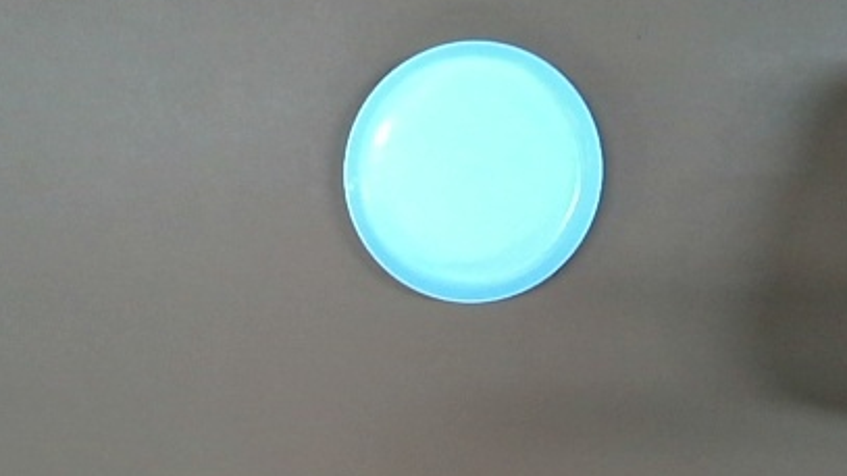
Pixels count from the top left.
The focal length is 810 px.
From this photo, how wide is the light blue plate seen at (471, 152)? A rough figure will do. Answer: 19 cm.
